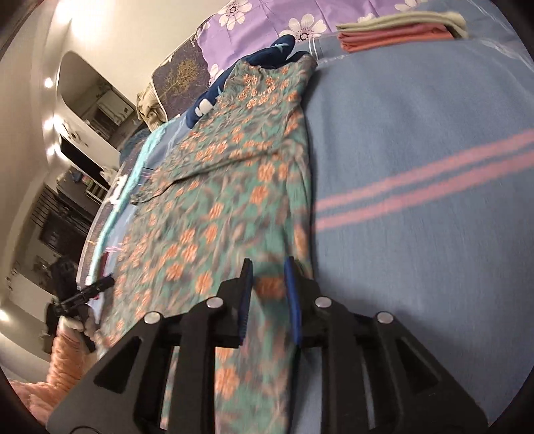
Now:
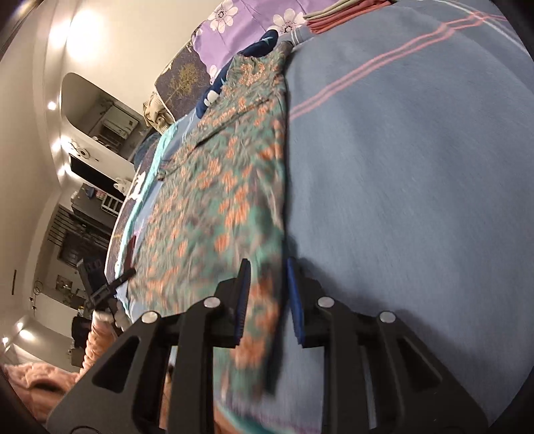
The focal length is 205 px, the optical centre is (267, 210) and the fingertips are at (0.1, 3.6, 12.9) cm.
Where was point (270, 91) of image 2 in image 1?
[282, 138]
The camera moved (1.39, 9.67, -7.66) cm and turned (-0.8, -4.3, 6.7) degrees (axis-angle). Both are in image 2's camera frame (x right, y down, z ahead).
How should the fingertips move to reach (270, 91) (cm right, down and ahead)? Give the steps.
Match in image 1: (282, 138)
Lens distortion: too large to triangulate
Depth by eye ~ 23.6 cm
Right of the camera ~ 0.4 cm
Down from the camera ~ -15.7 cm
Offset = (right, down, depth) - fingertips = (0.4, -15.7, 23.6) - (0.1, 3.6, 12.9) = (0.3, -19.3, 10.7) cm
Would the fingertips close on that exact spot? no
